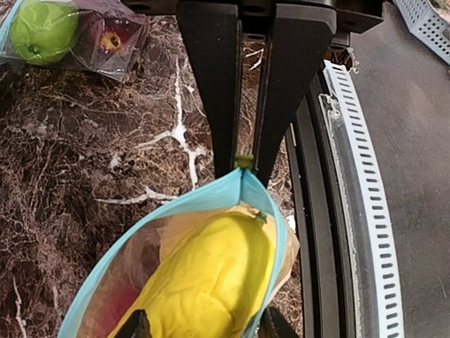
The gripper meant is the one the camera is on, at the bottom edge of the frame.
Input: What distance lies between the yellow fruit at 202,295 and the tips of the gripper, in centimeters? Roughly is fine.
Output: 1 cm
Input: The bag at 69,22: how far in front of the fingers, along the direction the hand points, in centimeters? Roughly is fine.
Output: 21 cm
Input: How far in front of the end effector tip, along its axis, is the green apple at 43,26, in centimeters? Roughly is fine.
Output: 20 cm
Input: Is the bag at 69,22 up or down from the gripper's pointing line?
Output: up
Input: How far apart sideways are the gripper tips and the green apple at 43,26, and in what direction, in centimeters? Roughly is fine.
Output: left by 15 cm
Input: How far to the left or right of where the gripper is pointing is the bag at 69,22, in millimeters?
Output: left by 124 mm
